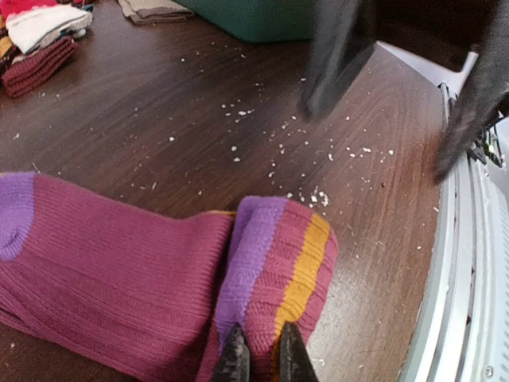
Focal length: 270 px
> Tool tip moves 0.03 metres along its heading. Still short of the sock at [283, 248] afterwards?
Nope.
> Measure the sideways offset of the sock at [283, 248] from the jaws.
Right by 0.007 metres.
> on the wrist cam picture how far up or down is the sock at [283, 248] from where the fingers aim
Up by 0.030 metres.
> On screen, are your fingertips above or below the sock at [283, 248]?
Below.
